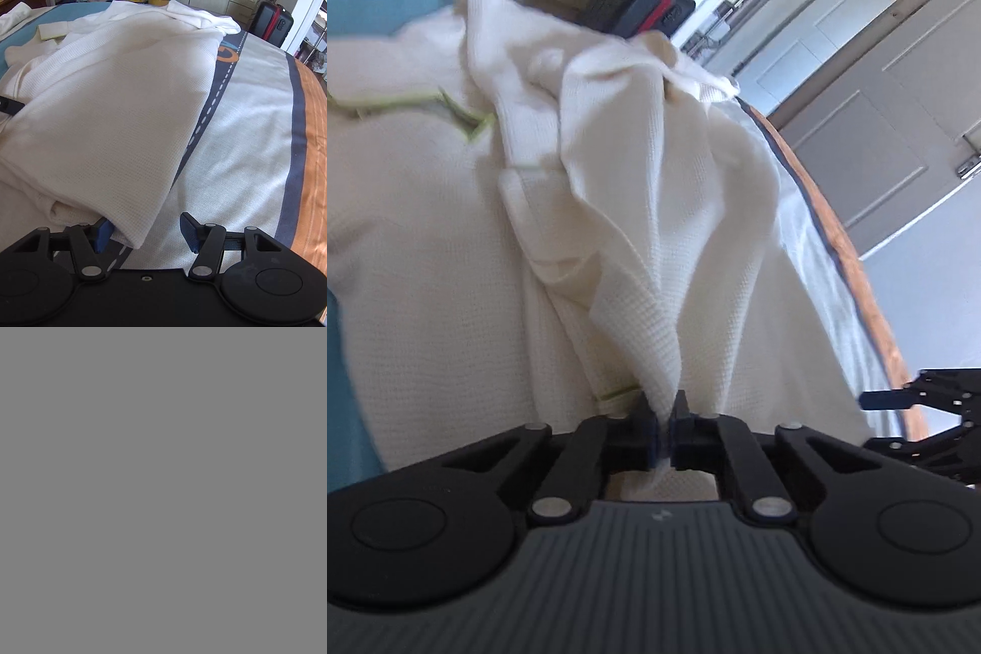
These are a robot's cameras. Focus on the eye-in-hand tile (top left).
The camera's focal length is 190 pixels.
Distance (pixel x=272, y=245, the striped bedspread located at x=249, y=141)	17.2 cm
viewer distance to the garment located at x=109, y=121	17.6 cm
lens-to-striped bedspread located at x=249, y=141 distance	21.9 cm
viewer distance to pixel x=204, y=186	18.4 cm
pixel x=272, y=245 distance from viewpoint	7.1 cm
foreground pick, pixel x=239, y=236 vs pixel x=32, y=95	Pixel x=239, y=236
straight-line distance pixel x=239, y=236 to the garment located at x=109, y=121	15.1 cm
